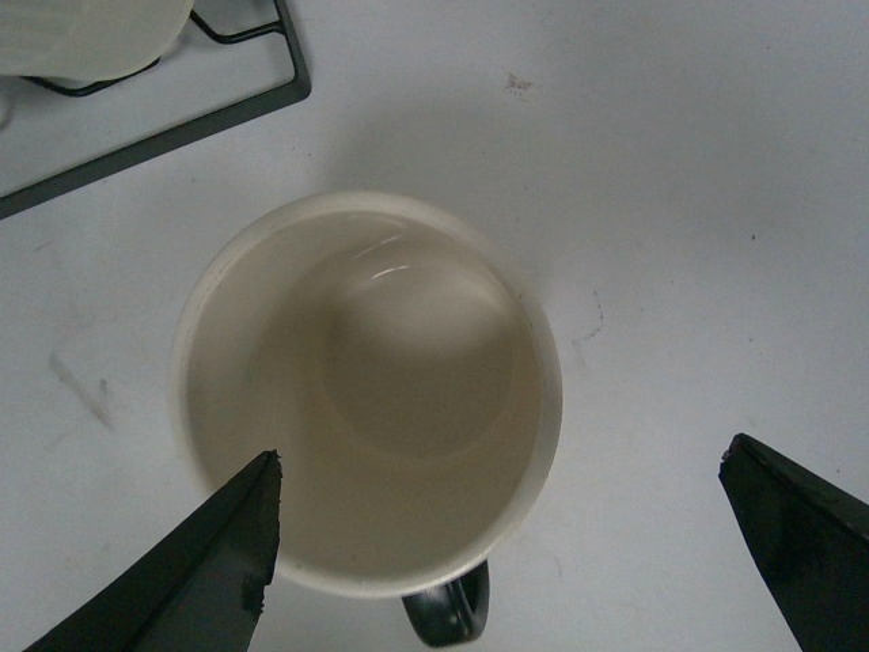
The distance separating the cup at (360, 336) from the fingertips is 12.1 centimeters.
